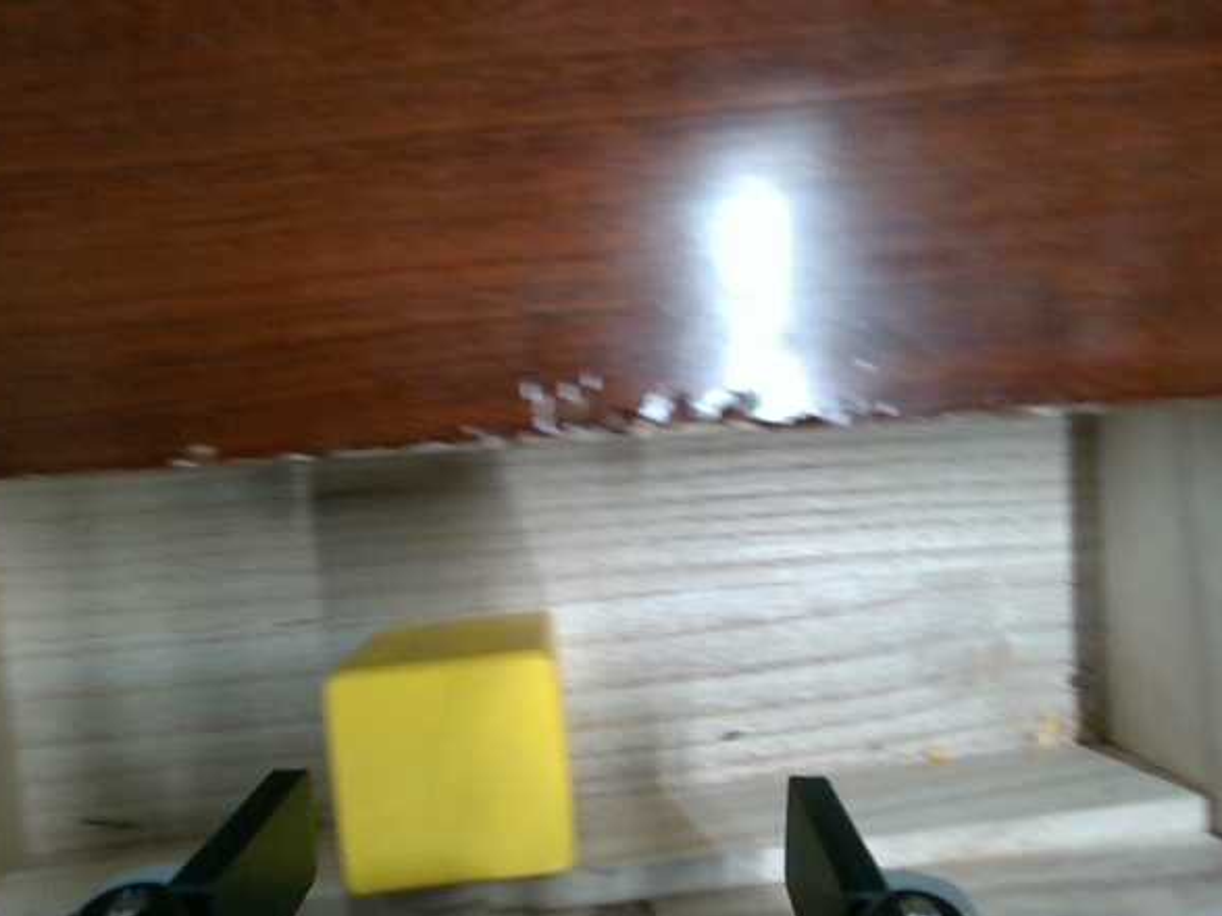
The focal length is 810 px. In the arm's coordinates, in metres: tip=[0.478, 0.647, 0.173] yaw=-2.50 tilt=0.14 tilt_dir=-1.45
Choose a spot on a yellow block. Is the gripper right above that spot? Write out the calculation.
Yellow block: at (446, 717)
Going straight down, the gripper lands at: (557, 777)
Error right in the picture ≈ -0.023 m
Error up in the picture ≈ 0.014 m
Picture right, in the arm's axes = (cos(yaw), sin(yaw)) = (cos(-2.50), sin(-2.50)) = (-0.801, -0.598)
Picture up, in the arm's axes = (-sin(yaw), cos(yaw)) = (0.598, -0.801)
Move = error right × picture right + error up × picture up = -0.023 × (-0.801, -0.598) + 0.014 × (0.598, -0.801) = (0.027, 0.003) m
Goal = tip + move = (0.478, 0.647) + (0.027, 0.003) = (0.505, 0.650) m
Distance to move = √(0.027² + 0.003²) = 0.027 m
Lined up (within 0.02 m)? 0.027 ≥ 0.02, so no
